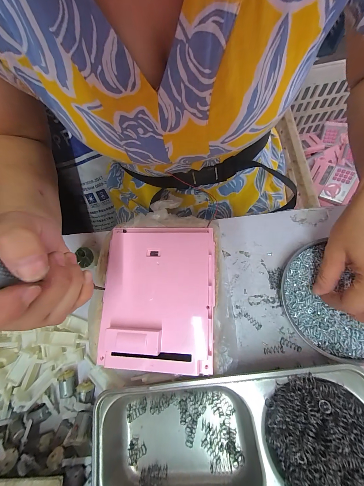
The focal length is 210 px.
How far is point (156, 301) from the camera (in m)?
0.22
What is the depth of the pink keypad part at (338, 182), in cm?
75.9
